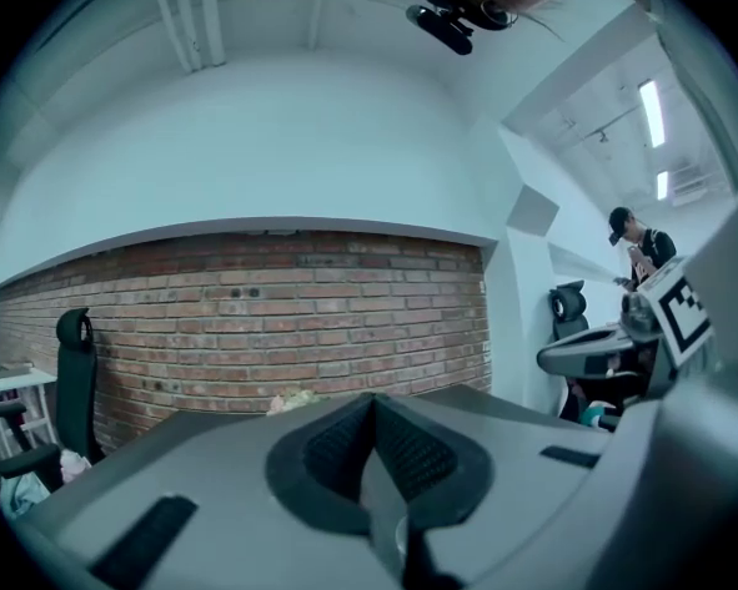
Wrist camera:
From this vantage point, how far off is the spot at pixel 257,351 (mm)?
587 millimeters
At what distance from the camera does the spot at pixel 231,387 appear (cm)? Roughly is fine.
54 centimeters
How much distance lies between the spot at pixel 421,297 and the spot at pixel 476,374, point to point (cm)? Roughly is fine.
48 centimeters
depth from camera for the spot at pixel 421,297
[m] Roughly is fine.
0.78 meters
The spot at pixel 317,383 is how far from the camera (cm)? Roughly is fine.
62 centimeters
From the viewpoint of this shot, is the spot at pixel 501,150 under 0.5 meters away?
nope
